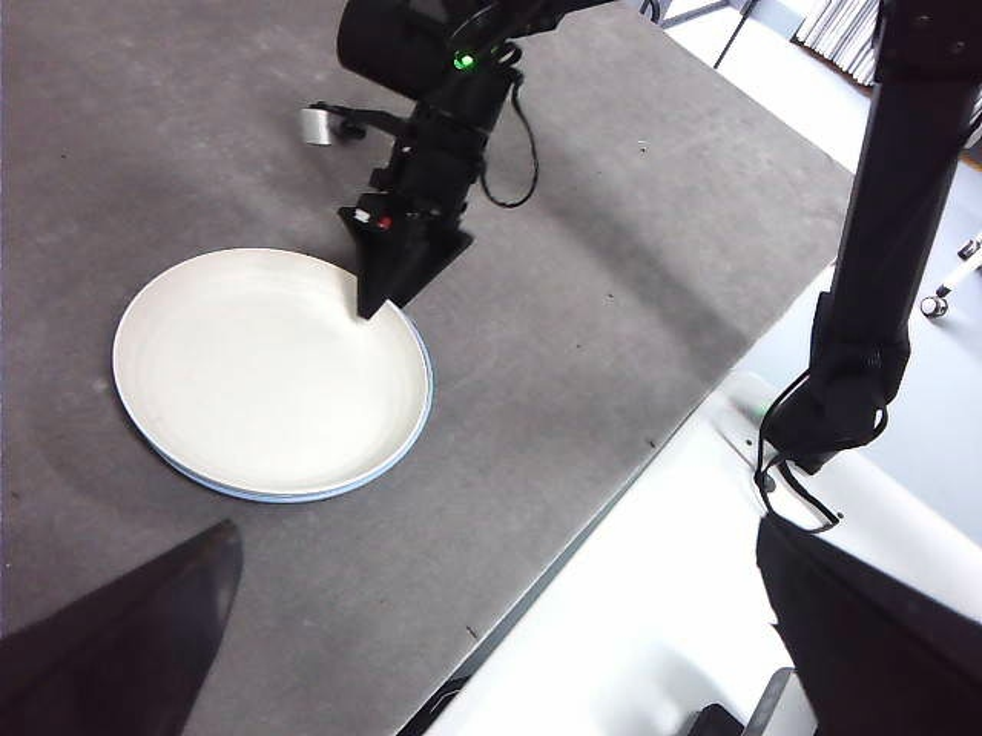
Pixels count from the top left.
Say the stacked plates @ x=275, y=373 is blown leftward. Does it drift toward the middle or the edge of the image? the edge
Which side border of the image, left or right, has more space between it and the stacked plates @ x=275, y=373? right
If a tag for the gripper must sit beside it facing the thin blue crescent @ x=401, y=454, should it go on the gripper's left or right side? left
